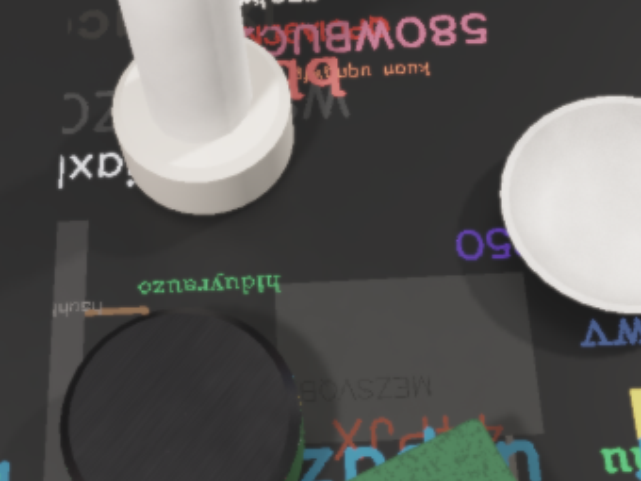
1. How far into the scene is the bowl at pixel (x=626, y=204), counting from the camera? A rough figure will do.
Roughly 513 mm
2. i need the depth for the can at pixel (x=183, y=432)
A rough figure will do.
Roughly 445 mm
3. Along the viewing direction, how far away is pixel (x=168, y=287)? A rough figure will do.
Roughly 507 mm
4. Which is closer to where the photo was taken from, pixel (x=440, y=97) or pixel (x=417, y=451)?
Pixel (x=417, y=451)
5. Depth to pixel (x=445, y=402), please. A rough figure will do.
Roughly 484 mm
